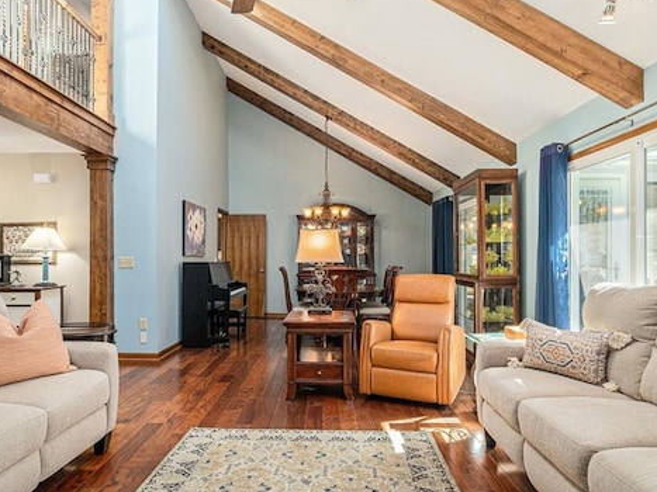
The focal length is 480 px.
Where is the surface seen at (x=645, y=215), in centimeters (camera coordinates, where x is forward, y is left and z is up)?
(330, -212, 20)

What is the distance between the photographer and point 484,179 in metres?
5.07

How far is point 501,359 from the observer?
2951 mm

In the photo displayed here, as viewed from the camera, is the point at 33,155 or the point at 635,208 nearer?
the point at 635,208

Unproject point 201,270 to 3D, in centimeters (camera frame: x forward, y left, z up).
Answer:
(600, 162, -32)

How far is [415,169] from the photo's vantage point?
770 centimetres

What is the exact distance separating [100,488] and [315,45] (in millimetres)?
4552

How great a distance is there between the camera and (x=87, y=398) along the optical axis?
2.34 meters

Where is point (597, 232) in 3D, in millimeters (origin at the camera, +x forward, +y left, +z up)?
(3941, -2163, 105)

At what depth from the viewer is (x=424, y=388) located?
3542 mm

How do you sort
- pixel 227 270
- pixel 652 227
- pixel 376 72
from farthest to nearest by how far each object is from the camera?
pixel 227 270, pixel 376 72, pixel 652 227

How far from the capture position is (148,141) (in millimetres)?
5154

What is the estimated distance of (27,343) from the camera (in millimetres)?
2349

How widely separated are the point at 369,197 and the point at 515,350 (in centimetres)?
675

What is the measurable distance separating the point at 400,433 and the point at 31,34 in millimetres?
4550

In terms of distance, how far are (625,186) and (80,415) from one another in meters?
3.80

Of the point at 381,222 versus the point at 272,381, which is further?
the point at 381,222

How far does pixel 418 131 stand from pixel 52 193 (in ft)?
15.6

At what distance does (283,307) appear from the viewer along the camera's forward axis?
931 cm

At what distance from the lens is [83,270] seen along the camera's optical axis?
5.87 meters

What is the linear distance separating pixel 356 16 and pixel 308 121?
455cm

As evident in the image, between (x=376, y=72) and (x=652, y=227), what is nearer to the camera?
(x=652, y=227)

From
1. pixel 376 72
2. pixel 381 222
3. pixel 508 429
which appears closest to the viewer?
pixel 508 429
